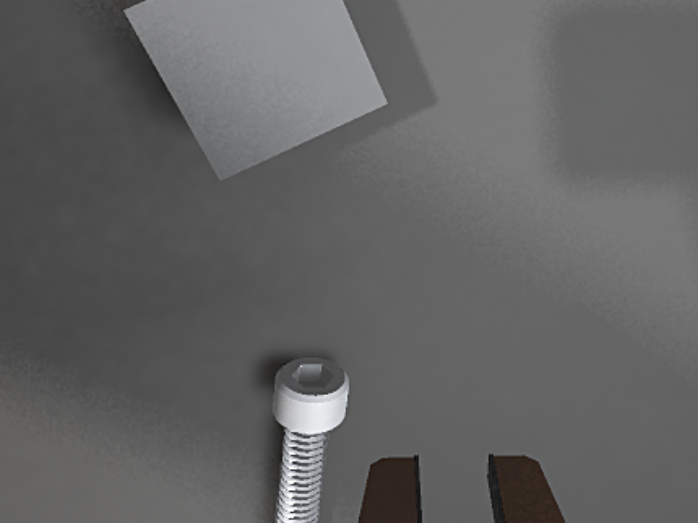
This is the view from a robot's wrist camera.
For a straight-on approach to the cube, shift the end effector 0.03 metres left and 0.05 metres up.
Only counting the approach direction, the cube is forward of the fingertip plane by 0.05 metres.
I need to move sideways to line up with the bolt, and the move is 0.03 metres left.
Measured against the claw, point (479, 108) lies right.
